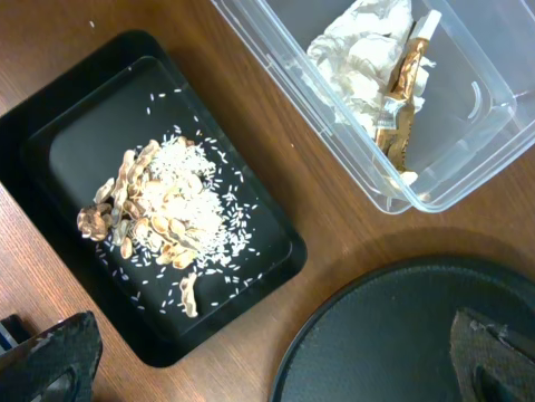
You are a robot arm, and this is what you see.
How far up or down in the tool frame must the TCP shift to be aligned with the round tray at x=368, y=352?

Down 24.2 centimetres.

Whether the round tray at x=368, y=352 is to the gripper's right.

Yes.

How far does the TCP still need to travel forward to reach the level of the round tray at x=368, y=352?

Approx. 20.5 centimetres.

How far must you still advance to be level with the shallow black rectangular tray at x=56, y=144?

Approx. 27.5 centimetres.

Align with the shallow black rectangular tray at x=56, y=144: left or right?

Left.

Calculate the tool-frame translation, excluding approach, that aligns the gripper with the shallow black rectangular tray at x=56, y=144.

Left 22.0 centimetres / down 3.5 centimetres.

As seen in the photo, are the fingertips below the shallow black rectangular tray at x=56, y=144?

Yes.

